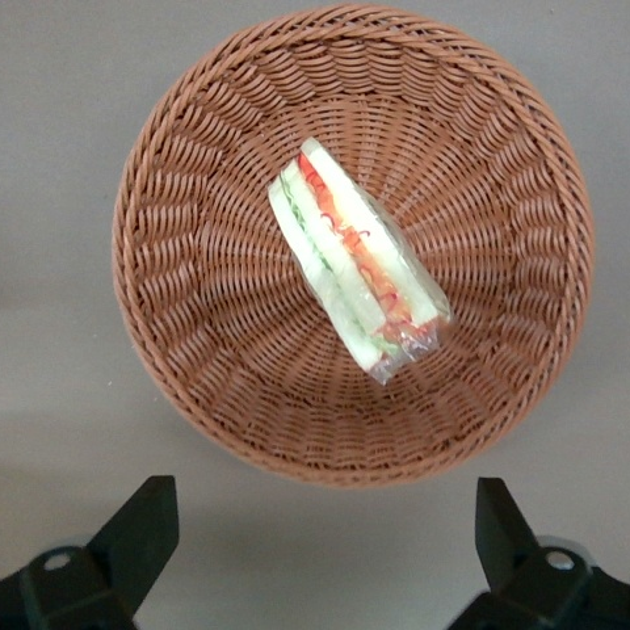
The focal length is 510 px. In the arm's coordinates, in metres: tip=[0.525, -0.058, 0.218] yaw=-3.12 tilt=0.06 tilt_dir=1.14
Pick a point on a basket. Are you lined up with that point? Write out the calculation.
Basket: at (180, 341)
Where the gripper would land: (357, 328)
Error right in the picture ≈ -0.118 m
Error up in the picture ≈ 0.001 m
Picture right, in the arm's axes = (cos(yaw), sin(yaw)) = (cos(-3.12), sin(-3.12)) = (-1.000, -0.022)
Picture up, in the arm's axes = (-sin(yaw), cos(yaw)) = (0.022, -1.000)
Move = error right · picture right + error up · picture up = -0.118 · (-1.000, -0.022) + 0.001 · (0.022, -1.000) = (0.118, 0.002) m
Goal = tip + move = (0.525, -0.058) + (0.118, 0.002) = (0.643, -0.056) m
Distance to move = √(0.118² + 0.002²) = 0.118 m
Lined up (within 0.02 m)? 0.118 ≥ 0.02, so no
